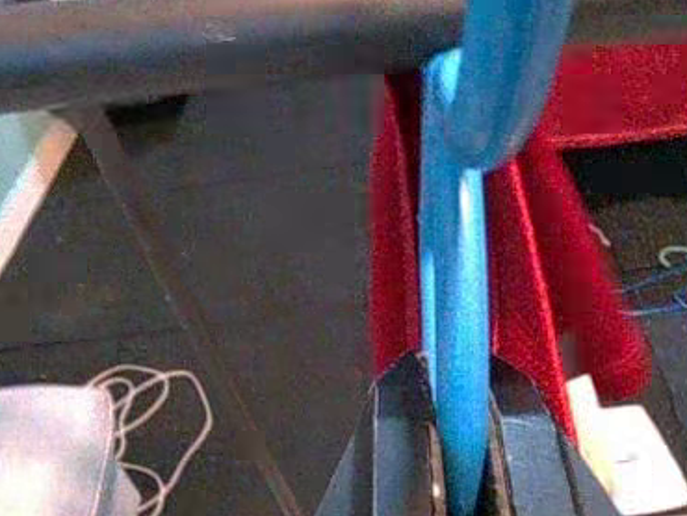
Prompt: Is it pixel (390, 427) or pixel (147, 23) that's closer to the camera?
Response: pixel (390, 427)

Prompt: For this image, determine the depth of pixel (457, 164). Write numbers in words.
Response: seven centimetres

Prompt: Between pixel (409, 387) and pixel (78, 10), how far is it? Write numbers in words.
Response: seven centimetres

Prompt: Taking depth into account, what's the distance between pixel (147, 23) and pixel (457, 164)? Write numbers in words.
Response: six centimetres

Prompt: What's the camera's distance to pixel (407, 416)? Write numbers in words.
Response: eight centimetres

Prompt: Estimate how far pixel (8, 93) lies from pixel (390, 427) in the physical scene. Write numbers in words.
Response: eight centimetres

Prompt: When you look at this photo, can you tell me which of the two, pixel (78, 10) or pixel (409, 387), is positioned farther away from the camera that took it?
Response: pixel (78, 10)

